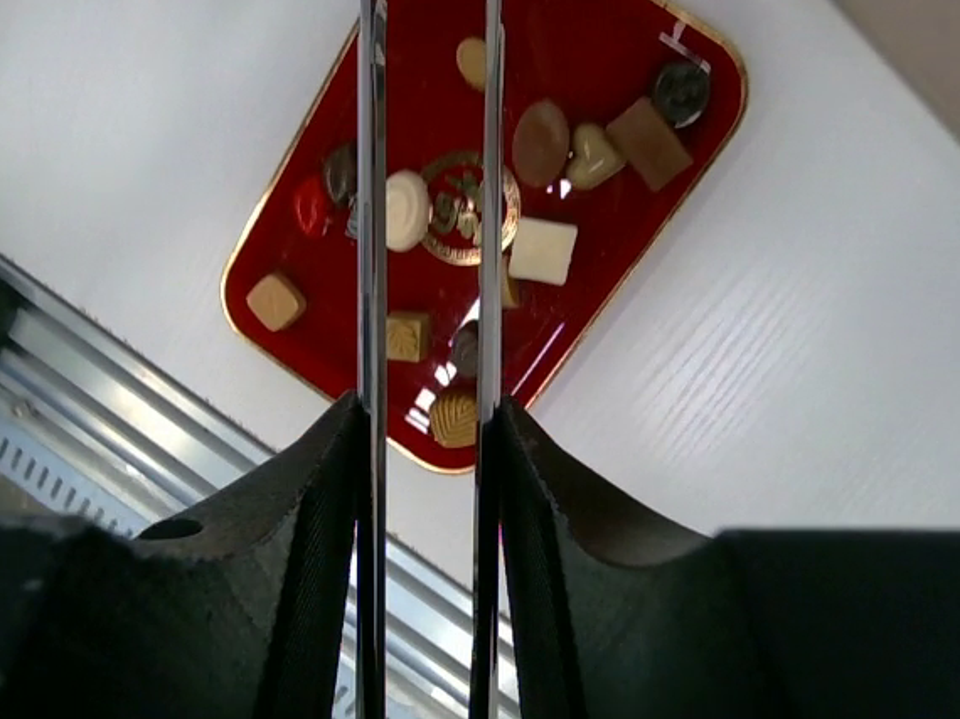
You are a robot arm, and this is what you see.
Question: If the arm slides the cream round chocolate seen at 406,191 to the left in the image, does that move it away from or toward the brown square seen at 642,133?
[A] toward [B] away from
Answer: B

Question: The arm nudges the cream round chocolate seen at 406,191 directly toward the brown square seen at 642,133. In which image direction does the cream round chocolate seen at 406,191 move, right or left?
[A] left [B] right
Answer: B

